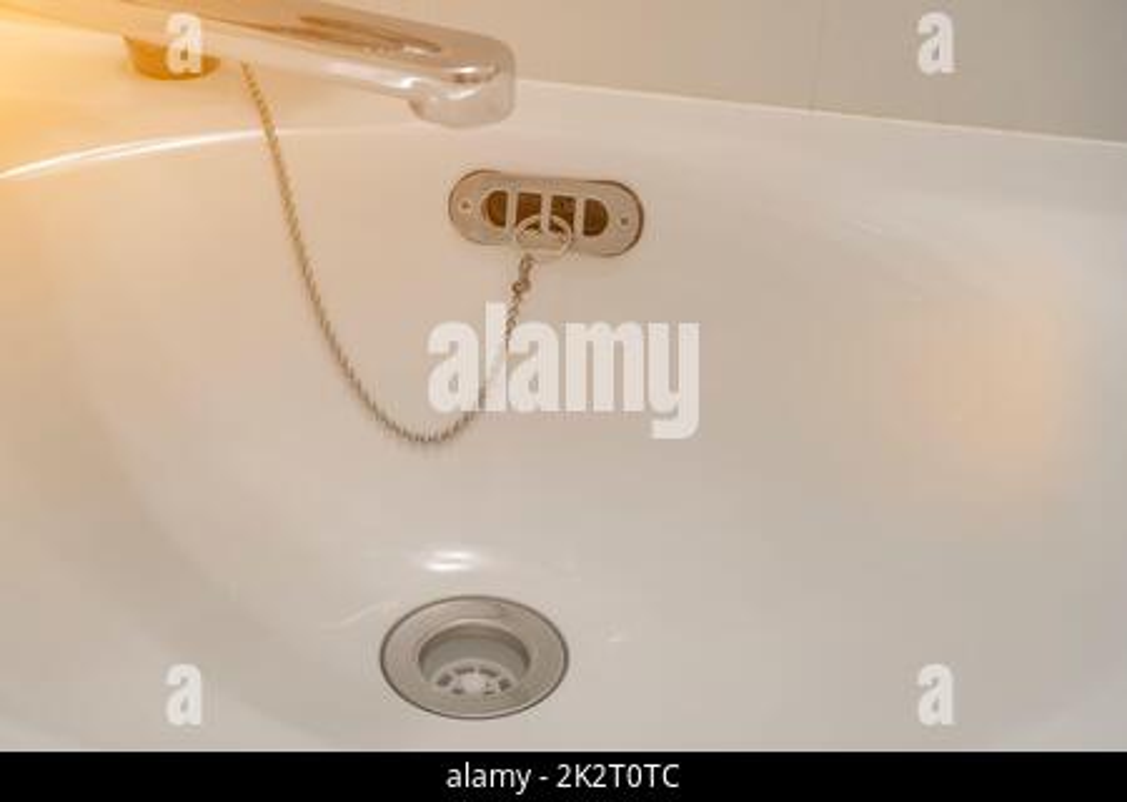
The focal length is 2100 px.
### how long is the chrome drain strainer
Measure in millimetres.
~78 mm

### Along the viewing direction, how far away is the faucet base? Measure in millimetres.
~877 mm

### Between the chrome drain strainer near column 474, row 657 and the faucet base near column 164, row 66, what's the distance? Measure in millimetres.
~280 mm

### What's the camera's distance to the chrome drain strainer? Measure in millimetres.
~885 mm

